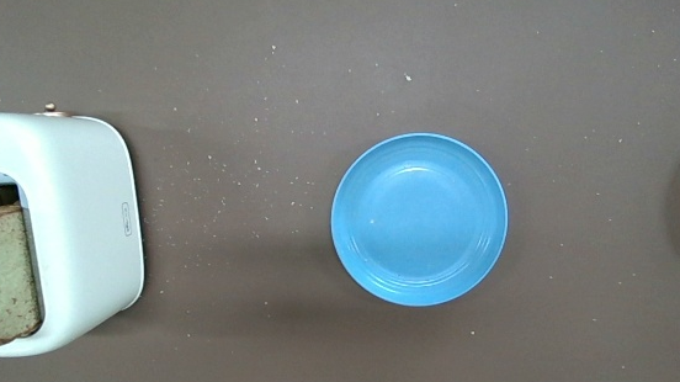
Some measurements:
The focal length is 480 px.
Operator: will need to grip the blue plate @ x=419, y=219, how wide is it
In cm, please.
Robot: 20.0
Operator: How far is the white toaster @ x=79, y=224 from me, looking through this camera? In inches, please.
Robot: 17.4
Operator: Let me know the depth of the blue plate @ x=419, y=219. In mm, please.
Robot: 556
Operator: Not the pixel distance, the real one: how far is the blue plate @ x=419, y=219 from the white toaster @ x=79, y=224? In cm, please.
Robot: 35.4
